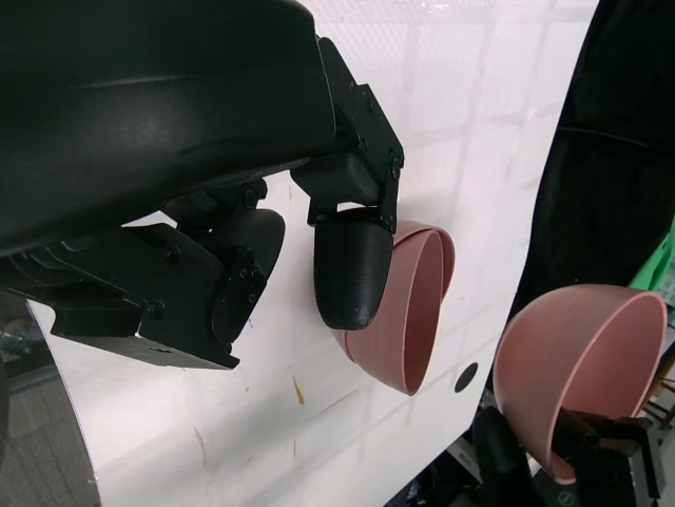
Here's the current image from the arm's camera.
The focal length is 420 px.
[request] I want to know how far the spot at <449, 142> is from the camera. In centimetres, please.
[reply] About 36.9 cm.
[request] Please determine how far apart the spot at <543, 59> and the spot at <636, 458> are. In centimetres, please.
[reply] It's about 36.3 cm.
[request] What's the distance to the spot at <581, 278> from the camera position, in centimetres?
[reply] Approximately 86.9 cm.
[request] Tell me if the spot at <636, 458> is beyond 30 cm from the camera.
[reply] no
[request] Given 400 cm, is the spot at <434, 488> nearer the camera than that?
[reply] yes
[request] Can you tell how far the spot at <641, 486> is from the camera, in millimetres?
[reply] That's 192 mm.
